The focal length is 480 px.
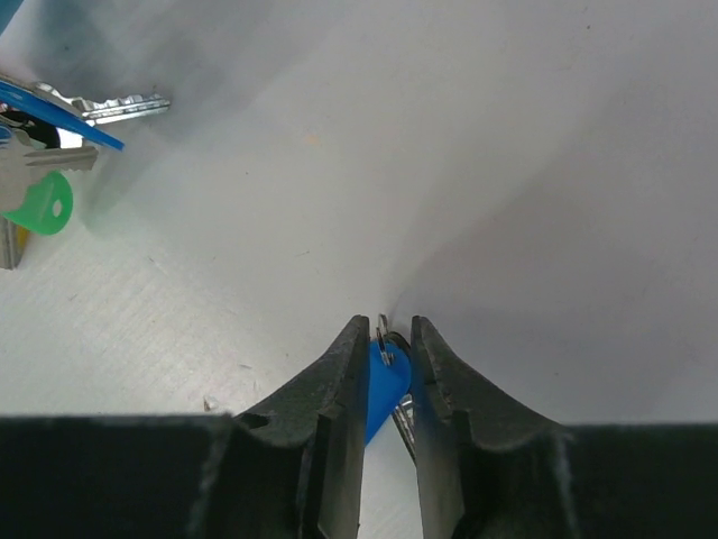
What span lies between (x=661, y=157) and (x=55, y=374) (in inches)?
8.96

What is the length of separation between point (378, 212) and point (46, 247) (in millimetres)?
122

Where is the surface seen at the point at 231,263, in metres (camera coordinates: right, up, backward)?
(-0.045, 0.002, -0.175)

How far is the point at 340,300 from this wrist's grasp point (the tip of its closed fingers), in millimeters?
26

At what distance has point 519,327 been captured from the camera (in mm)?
162

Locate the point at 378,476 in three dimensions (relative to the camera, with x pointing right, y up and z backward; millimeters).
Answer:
(7, -71, -164)

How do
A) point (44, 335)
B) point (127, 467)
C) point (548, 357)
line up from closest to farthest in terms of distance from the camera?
point (127, 467)
point (548, 357)
point (44, 335)

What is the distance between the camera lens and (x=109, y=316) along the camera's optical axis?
179mm

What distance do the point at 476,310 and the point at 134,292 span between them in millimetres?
121

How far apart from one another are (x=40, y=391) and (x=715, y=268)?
24.1 centimetres

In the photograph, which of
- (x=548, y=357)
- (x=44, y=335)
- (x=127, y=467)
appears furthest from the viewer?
(x=44, y=335)

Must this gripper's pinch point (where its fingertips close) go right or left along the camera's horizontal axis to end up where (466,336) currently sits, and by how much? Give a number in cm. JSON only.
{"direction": "right", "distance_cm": 2.8}

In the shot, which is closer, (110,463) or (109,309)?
(110,463)

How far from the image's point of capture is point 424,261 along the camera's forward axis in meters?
0.167

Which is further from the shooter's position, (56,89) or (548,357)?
(56,89)

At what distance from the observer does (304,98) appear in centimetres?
17.5

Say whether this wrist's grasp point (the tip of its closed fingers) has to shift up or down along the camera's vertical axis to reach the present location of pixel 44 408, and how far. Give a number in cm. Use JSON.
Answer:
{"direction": "down", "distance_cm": 3.2}

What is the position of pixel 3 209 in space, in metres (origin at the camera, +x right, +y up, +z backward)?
(-0.112, 0.019, -0.161)

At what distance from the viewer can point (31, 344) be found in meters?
0.181

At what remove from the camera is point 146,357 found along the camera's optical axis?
6.94 inches

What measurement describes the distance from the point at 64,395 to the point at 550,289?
0.576 feet

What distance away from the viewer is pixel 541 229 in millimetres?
163

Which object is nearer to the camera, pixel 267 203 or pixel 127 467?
pixel 127 467

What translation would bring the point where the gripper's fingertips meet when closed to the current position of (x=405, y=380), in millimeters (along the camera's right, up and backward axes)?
(6, -20, -13)

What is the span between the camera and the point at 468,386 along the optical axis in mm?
90

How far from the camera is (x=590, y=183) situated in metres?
0.161

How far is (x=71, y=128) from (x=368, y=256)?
4.14 inches
